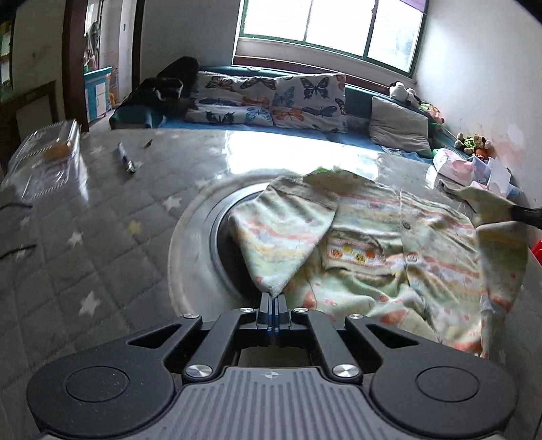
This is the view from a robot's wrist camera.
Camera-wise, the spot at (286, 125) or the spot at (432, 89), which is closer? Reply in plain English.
Comparing how far the spot at (286, 125) and the spot at (432, 89) are from the camera, the nearer is the spot at (286, 125).
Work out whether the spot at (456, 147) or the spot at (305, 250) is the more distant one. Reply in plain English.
When the spot at (456, 147) and the spot at (305, 250) are compared by camera distance, the farther is the spot at (456, 147).
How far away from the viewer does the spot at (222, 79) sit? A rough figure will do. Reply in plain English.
Looking through the camera, the spot at (222, 79) is about 1.5 metres away.
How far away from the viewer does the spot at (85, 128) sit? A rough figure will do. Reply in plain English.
The range from the camera to the spot at (85, 128) is 1.8 metres.
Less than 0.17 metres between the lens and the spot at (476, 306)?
No
